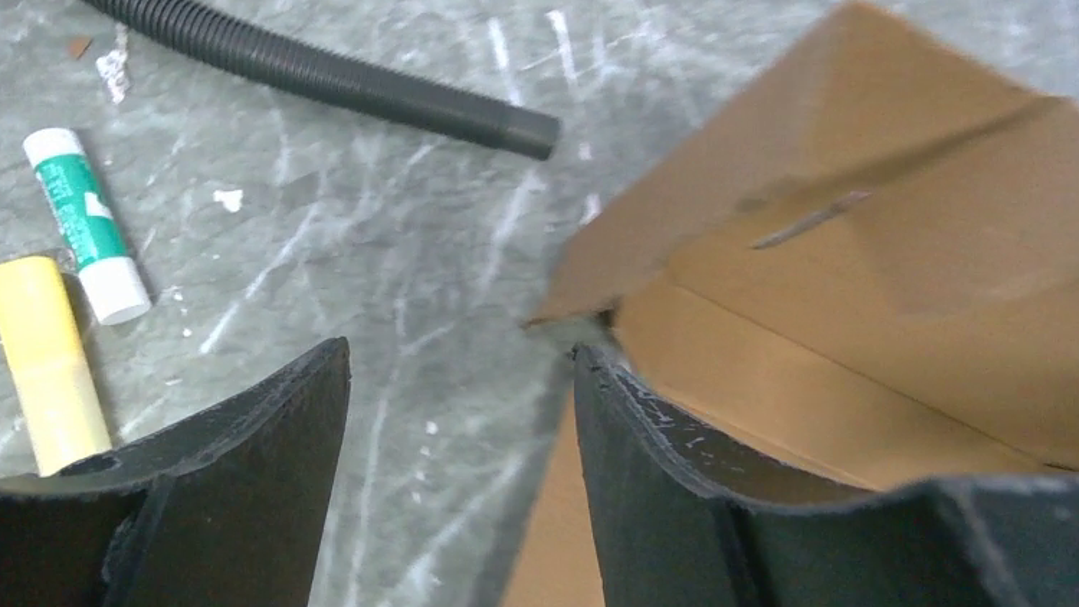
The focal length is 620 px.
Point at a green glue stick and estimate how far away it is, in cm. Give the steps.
Pixel: (108, 275)
Edge pixels: (46, 128), (127, 319)
Size in pixels = √((127 - 46)² + (319 - 128)²) = 207 px
Actual size ≈ 8.4 cm
Distance = focal length × actual size / size in pixels = 620 × 8.4 / 207 = 25.2 cm
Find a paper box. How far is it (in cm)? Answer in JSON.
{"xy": [836, 268], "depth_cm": 26.2}
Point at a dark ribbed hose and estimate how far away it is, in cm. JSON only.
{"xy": [230, 45], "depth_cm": 27.6}
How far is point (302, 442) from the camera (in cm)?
11.1
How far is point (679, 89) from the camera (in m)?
0.366
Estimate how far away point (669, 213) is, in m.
0.213
